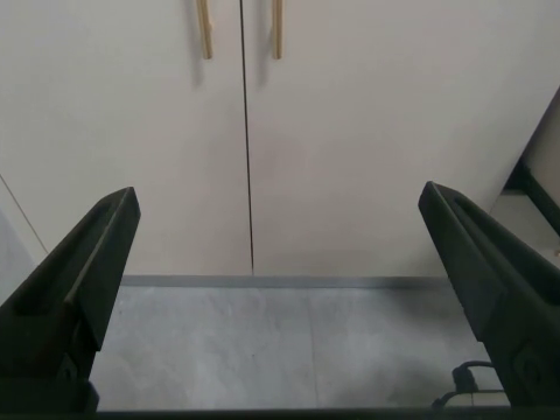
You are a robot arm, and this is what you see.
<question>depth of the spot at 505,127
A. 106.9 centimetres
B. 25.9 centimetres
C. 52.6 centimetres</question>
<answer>C.</answer>
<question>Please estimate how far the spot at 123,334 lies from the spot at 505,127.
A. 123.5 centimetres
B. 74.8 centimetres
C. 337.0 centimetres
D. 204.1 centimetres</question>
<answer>B.</answer>
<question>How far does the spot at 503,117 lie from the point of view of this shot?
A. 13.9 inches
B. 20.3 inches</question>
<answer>B.</answer>
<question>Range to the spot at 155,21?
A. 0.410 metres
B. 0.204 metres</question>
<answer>A.</answer>
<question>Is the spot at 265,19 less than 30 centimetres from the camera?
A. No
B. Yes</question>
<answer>A.</answer>
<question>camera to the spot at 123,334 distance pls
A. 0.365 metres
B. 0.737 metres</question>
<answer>B.</answer>
